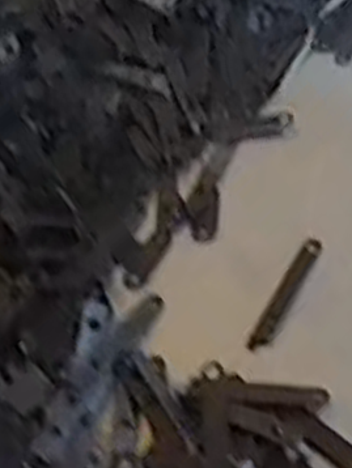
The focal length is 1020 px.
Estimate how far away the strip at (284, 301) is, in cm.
39.3
